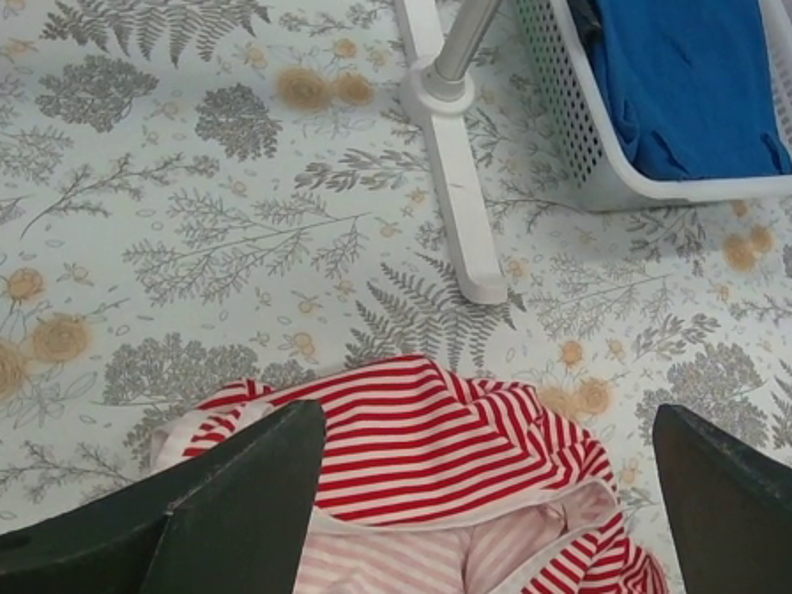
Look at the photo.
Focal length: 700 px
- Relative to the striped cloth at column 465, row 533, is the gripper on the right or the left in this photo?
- right
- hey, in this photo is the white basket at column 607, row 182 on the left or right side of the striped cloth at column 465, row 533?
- right
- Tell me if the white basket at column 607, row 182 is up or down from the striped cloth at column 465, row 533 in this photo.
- up
